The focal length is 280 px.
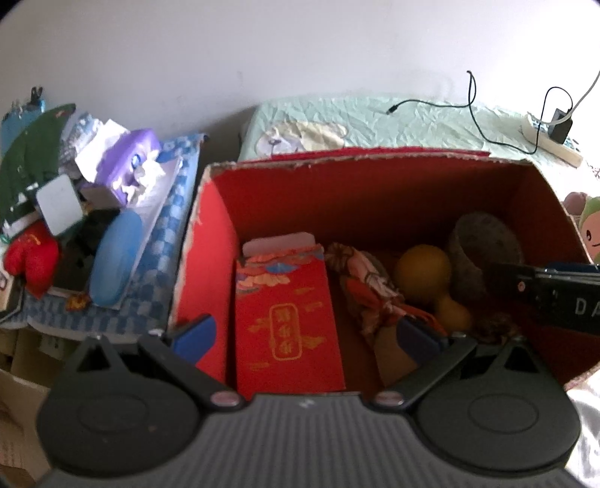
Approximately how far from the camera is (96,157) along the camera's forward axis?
1.186 feet

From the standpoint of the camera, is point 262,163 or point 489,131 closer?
point 262,163

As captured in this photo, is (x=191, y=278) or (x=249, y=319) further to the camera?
(x=249, y=319)

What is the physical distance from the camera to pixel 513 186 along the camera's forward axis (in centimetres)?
21.9

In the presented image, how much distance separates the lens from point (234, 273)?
0.825 ft

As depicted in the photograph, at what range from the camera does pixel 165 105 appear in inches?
19.88

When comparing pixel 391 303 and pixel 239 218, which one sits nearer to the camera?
pixel 391 303

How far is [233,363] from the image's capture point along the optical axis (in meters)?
0.21

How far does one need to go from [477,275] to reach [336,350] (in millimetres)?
139

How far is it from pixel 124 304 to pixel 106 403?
31.6 centimetres

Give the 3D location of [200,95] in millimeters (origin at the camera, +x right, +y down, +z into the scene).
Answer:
(-234, -330, 499)

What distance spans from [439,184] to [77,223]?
1.704 feet

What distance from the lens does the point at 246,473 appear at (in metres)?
0.04

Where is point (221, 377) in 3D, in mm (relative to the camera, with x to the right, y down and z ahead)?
(-65, 94, 184)

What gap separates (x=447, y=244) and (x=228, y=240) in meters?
0.21

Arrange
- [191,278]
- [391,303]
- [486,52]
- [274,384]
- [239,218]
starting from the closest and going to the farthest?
[191,278] → [274,384] → [391,303] → [239,218] → [486,52]

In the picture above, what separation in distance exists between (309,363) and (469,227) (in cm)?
20.9

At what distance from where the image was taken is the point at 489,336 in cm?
20.3

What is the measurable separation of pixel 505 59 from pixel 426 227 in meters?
0.53

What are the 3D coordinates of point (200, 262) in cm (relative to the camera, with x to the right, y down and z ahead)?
(-7.2, 0.8, 17.5)

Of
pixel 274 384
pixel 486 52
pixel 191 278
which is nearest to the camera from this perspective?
pixel 191 278

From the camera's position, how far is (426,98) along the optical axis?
1.682ft

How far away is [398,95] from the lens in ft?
1.68
